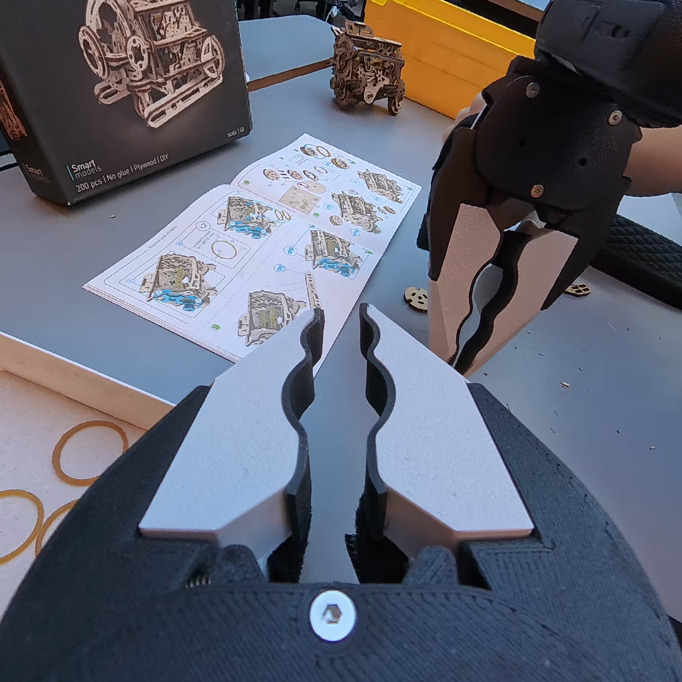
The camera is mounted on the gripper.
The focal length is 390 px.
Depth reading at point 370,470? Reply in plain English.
That's 7.4 cm.
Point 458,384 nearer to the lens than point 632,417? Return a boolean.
True
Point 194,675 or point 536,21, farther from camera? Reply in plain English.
I'd go with point 536,21.
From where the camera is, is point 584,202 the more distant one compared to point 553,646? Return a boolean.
True
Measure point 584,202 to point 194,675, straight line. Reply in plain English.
The distance is about 22.4 cm.
